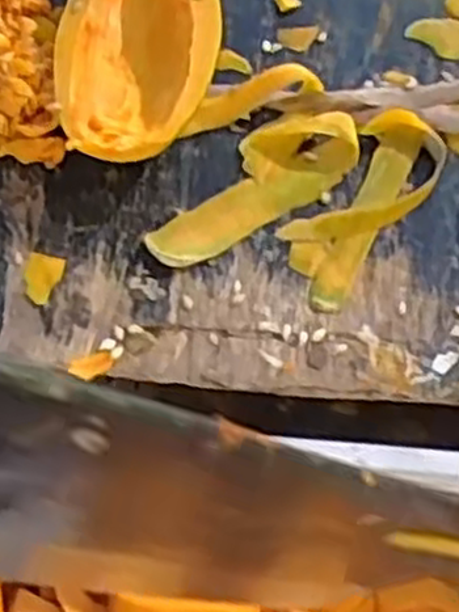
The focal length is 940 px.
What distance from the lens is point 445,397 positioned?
2.221 ft

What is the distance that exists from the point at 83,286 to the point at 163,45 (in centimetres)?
21.0

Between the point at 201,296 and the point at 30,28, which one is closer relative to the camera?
the point at 201,296

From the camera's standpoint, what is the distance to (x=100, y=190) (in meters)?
0.73

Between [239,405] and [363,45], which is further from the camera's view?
[363,45]

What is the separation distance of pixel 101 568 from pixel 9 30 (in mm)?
448

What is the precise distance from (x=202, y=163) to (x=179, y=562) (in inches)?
12.10

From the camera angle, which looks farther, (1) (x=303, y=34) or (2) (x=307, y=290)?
(1) (x=303, y=34)

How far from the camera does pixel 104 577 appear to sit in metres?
0.72

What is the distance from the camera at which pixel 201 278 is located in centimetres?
70.2

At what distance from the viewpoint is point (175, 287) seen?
27.39 inches

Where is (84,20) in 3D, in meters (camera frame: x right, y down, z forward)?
(-0.118, -0.235, 0.747)

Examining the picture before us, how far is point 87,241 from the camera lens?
71.2 cm

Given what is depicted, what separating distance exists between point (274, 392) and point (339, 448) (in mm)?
57

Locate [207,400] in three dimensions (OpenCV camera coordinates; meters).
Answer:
(-0.016, 0.066, 0.673)

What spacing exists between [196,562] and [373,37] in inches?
18.36

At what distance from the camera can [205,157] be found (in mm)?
752

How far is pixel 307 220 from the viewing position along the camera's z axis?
714 millimetres

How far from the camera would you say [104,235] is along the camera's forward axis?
71.5 cm

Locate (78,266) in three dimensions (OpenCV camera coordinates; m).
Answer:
(-0.114, -0.030, 0.701)

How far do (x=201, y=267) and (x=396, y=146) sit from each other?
198mm
